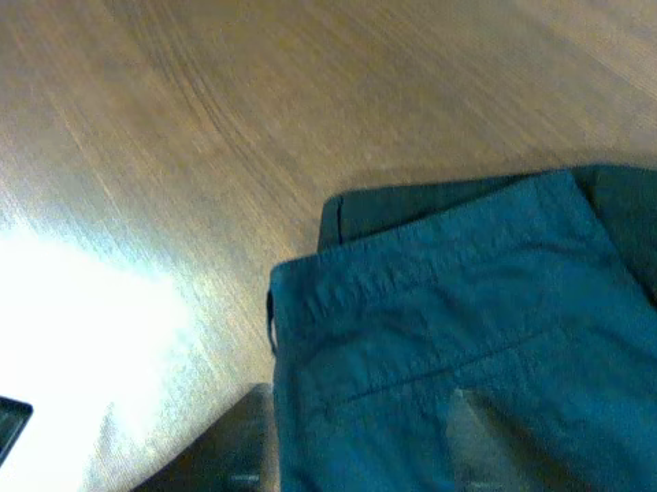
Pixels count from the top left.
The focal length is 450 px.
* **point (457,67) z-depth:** 36.7 centimetres
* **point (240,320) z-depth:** 32.9 centimetres
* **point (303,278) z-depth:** 28.7 centimetres
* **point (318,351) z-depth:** 26.7 centimetres
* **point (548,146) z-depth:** 32.2 centimetres
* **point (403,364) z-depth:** 25.4 centimetres
